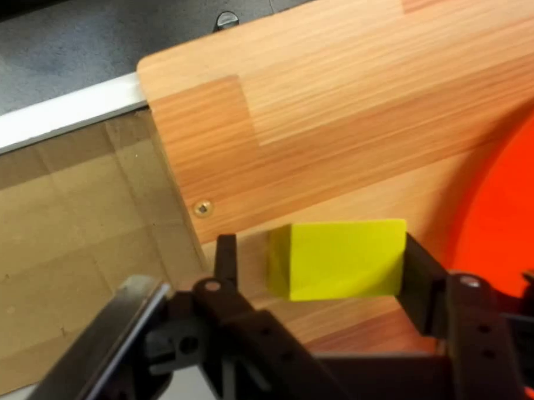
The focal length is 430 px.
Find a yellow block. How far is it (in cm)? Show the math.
Location: (335, 261)
Opposite edges: (335, 223), (339, 298)
Span in the image = sqrt((339 - 335)**2 + (298 - 223)**2) = 75 px
Actual span ~ 2.7 cm
Distance from the camera = focal length * actual span / span in the image = 430 * 2.7 / 75 = 15.5 cm
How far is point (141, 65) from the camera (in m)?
0.167
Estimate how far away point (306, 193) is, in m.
0.184
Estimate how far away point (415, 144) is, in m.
0.185
